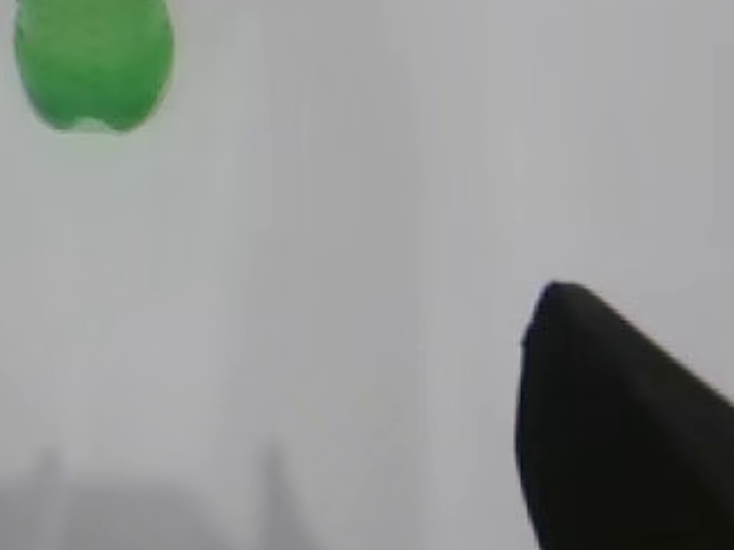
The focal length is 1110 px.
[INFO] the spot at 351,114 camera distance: 425 mm
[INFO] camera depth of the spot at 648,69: 459 mm
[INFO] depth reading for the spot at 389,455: 359 mm
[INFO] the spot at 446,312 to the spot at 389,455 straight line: 56 mm
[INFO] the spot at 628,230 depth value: 416 mm
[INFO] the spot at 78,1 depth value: 341 mm
